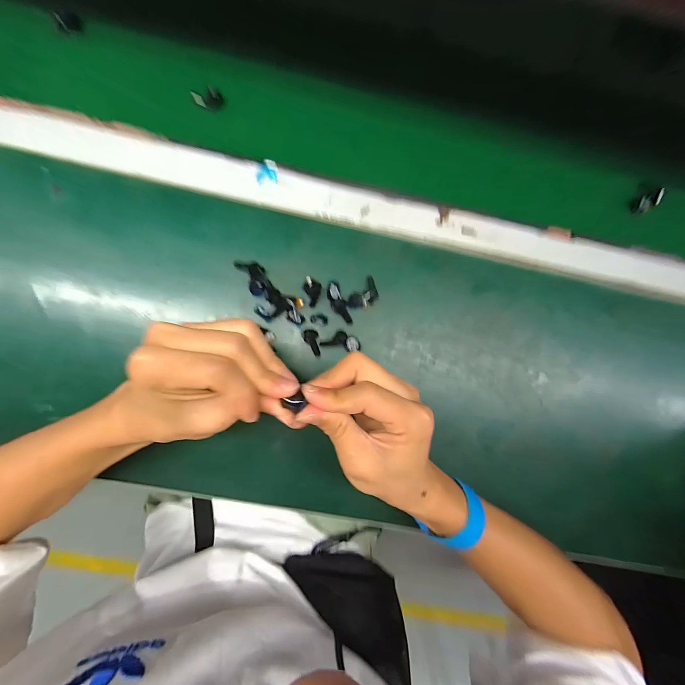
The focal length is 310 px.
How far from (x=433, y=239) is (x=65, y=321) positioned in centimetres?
37.7

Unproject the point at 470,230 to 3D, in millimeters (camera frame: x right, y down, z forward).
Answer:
(138, -121, 335)

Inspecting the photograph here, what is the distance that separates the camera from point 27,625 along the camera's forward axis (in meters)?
0.234

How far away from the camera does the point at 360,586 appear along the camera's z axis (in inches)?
15.81

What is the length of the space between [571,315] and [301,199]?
315mm

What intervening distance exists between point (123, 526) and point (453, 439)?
0.534 m

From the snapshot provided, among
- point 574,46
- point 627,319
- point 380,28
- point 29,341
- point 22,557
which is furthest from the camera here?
point 380,28

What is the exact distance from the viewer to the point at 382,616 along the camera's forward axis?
38.0 cm

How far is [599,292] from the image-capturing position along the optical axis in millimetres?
322

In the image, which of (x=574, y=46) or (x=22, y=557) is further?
(x=574, y=46)

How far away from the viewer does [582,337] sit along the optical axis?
1.108ft

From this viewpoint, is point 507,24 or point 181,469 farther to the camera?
point 507,24

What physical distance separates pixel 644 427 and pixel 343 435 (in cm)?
38.8

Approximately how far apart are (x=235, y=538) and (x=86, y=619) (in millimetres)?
193

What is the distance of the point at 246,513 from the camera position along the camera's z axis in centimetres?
45.0

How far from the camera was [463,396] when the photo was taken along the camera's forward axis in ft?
1.073

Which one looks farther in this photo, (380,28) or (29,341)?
(380,28)

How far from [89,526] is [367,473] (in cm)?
51.5

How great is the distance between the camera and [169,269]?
0.320 meters

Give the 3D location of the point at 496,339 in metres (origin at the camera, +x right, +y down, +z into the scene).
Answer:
(0.165, -0.003, 0.334)

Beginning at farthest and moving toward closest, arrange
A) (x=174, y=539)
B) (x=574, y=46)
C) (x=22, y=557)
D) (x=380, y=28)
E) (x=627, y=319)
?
(x=380, y=28)
(x=574, y=46)
(x=174, y=539)
(x=627, y=319)
(x=22, y=557)

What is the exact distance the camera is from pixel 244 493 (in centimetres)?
35.9

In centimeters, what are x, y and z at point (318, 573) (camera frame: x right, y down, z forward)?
(-3.0, 29.7, 40.0)
